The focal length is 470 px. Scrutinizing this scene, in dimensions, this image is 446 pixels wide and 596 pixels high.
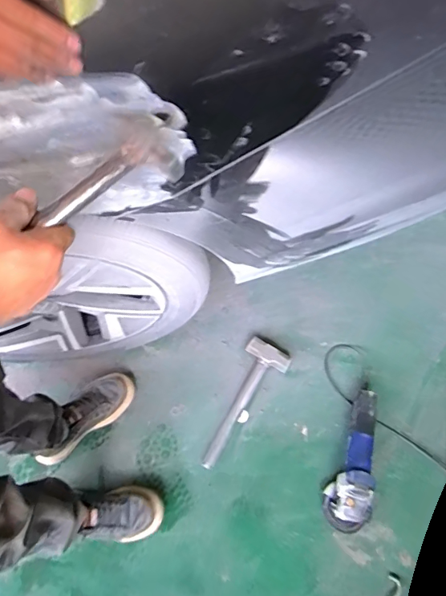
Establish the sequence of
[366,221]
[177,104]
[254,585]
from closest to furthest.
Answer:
[177,104], [366,221], [254,585]

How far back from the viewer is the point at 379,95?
0.538 metres

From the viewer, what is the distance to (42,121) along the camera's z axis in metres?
0.450

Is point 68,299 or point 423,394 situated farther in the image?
point 423,394

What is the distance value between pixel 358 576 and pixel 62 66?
3.365 feet

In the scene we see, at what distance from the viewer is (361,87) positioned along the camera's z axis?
1.706 ft

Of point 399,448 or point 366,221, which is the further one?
point 399,448

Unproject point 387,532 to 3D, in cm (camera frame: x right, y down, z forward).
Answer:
(34.4, 49.0, 98.0)

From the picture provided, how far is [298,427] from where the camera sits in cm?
109.8

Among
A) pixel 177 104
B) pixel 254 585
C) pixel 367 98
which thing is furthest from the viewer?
pixel 254 585

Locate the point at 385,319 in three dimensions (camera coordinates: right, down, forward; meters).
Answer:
(0.406, 0.053, 1.174)

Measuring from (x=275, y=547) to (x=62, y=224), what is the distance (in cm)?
87.1

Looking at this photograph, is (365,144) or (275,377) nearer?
(365,144)

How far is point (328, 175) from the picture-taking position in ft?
2.089

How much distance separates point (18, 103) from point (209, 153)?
20.2cm

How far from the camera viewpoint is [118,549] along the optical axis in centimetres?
102.2

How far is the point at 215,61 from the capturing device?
0.443m

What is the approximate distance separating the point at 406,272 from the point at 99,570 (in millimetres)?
1002

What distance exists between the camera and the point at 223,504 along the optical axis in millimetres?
1039

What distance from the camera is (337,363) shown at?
1.138m

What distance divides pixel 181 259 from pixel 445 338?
2.381ft

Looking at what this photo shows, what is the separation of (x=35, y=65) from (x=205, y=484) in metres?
0.911

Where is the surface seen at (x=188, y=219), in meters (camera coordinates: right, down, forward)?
(-0.047, -0.105, 0.633)
